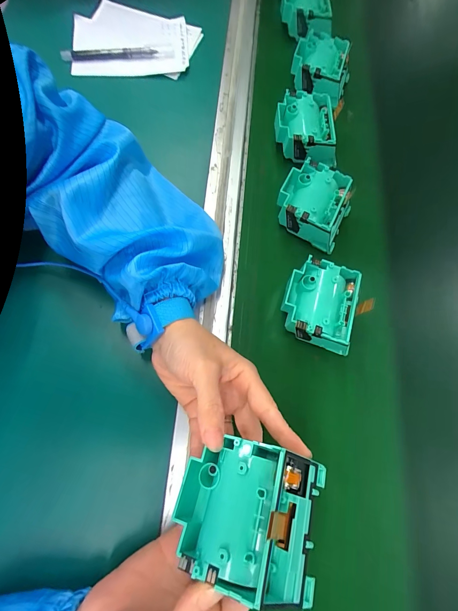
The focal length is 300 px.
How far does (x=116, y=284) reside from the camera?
263 mm

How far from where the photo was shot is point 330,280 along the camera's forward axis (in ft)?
0.95

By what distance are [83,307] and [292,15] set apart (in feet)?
1.69

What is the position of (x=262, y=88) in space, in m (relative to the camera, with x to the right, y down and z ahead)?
(0.063, -0.409, 0.572)

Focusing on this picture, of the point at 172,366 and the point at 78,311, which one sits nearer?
the point at 172,366

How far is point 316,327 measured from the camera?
0.894 feet

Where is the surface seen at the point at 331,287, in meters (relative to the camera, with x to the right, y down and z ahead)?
(0.097, -0.017, 0.285)

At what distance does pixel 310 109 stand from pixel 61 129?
11.00 inches

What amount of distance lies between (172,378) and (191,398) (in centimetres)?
2.3

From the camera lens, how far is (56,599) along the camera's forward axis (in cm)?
20.1

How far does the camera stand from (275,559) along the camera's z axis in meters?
0.17

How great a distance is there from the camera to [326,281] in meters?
0.29

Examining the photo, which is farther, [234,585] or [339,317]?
[339,317]

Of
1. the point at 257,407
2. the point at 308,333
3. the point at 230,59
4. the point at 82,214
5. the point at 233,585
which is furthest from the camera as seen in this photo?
the point at 230,59

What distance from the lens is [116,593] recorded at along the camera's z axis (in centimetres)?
19.0

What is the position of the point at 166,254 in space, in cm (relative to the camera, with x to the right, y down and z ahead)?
(-5.1, -4.1, 24.8)

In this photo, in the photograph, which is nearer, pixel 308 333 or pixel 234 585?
pixel 234 585

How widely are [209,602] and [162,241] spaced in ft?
0.77

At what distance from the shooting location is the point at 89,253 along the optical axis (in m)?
0.24

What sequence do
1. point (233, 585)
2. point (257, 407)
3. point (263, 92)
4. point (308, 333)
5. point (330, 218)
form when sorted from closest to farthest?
point (233, 585) → point (257, 407) → point (308, 333) → point (330, 218) → point (263, 92)

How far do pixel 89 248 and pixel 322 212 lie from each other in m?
0.23

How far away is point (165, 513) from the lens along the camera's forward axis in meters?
0.25

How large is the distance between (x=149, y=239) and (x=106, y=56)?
1.105 ft
